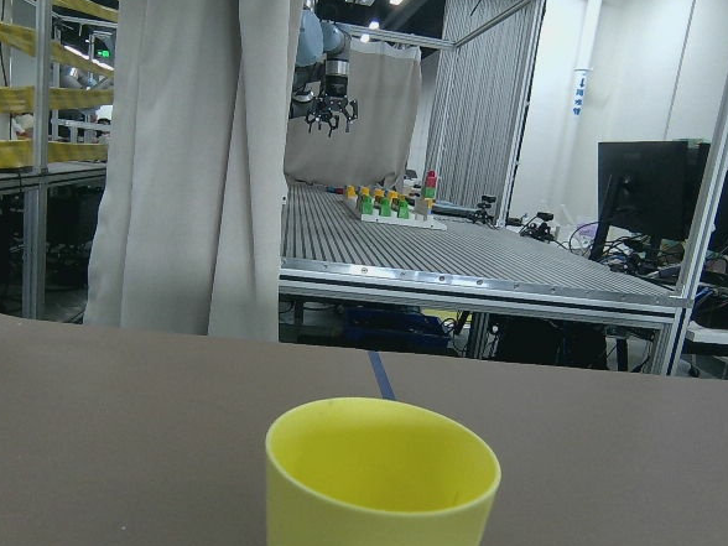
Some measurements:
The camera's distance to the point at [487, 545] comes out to 28.7 centimeters.
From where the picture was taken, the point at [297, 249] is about 121.6 centimeters away.
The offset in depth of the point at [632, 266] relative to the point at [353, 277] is 48.6 centimeters.
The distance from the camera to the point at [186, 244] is 102.6 centimeters.
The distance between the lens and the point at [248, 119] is 96.8 centimeters.
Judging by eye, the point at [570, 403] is 49.1 centimeters from the camera.
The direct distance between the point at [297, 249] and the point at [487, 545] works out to 96.8 centimeters.
